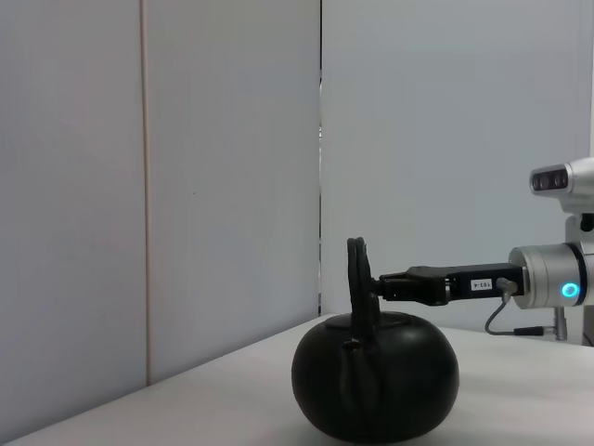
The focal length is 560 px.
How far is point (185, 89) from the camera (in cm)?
65.1
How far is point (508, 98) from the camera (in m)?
0.806
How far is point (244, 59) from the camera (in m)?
0.752
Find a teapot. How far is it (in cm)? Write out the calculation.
Pixel: (374, 372)
Endpoints: (301, 410), (412, 316)
Span in the image = √((412 - 301)² + (410 - 316)²) = 145 px
True span ≈ 11.6 cm
Depth = focal length · true span / span in the image = 560 · 11.6 / 145 = 44.8 cm
